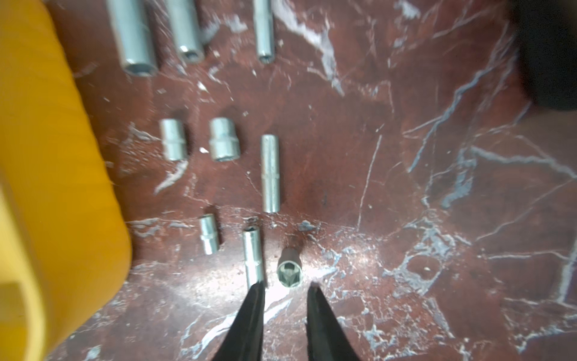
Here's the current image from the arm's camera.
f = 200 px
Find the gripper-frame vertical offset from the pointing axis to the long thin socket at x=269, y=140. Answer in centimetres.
5.0 up
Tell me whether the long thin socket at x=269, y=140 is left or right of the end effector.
left
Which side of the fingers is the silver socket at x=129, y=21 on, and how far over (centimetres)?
9.5 left
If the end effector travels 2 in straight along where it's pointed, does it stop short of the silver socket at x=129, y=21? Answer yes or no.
yes
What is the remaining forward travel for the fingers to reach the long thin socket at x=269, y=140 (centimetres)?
6.1
